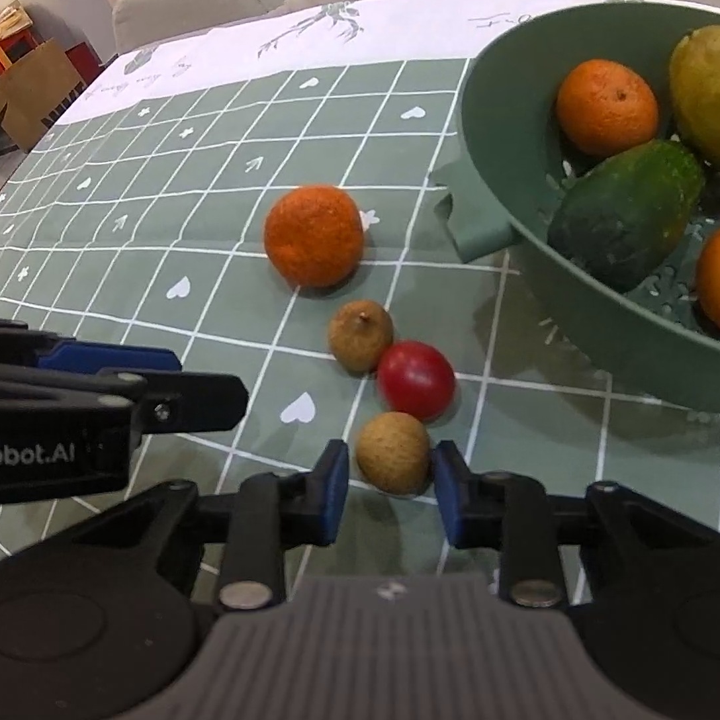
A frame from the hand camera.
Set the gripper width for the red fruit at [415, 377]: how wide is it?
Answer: 1.1 inches.
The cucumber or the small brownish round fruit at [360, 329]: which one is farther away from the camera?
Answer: The small brownish round fruit.
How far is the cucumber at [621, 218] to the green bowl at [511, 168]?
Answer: 3.1 inches.
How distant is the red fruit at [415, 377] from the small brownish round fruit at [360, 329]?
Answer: 1.2 inches.
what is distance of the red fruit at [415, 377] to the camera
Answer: 6.7 inches.
